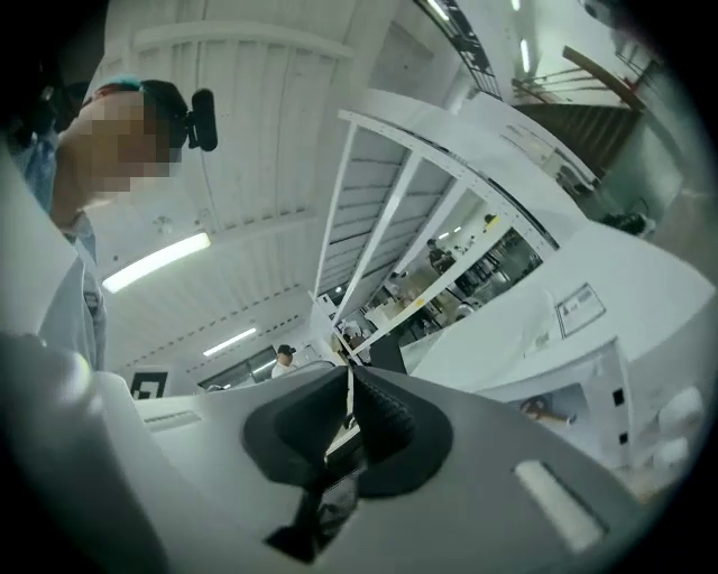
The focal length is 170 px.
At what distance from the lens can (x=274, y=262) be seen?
2.611m

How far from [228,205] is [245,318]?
2.549m

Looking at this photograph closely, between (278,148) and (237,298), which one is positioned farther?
(237,298)

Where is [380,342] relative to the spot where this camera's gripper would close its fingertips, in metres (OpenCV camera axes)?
(0.170, 0.330, 0.927)

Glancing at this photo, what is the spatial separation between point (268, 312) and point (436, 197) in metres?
3.809

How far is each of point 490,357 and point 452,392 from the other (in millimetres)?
178

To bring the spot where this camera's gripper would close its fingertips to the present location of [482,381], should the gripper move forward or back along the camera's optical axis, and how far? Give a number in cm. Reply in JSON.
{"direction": "forward", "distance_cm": 4.2}

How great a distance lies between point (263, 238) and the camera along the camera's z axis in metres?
2.092

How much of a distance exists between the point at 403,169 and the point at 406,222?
1.767 feet

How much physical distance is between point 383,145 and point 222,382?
19.553 feet

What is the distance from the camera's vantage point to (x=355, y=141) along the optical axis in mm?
759

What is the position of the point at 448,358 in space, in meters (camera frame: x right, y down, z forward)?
(0.179, 0.146, 0.286)

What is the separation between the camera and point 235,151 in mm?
1087

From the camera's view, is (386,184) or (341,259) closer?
(386,184)

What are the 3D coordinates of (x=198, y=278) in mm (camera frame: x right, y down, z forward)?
(-2089, -51, 1770)

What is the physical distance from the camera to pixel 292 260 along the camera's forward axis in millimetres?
2866

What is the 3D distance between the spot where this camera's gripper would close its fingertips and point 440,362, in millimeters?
280

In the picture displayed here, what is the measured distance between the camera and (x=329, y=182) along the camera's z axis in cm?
181.6

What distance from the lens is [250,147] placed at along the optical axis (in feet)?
3.774

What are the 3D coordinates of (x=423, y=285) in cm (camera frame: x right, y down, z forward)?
(50.3, 2.1, 119.3)

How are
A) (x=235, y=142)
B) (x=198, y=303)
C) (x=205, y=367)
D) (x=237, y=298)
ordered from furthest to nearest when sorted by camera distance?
(x=205, y=367) → (x=237, y=298) → (x=198, y=303) → (x=235, y=142)

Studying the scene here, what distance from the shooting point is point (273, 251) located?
2411 millimetres

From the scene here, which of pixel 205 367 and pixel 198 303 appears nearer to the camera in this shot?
pixel 198 303

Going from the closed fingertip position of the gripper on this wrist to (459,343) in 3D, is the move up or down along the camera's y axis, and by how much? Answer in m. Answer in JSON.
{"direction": "down", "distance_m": 0.073}

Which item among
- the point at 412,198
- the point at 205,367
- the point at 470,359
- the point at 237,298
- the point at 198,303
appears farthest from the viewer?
the point at 205,367

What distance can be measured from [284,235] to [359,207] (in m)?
1.490

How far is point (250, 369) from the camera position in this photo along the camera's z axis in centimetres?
400.8
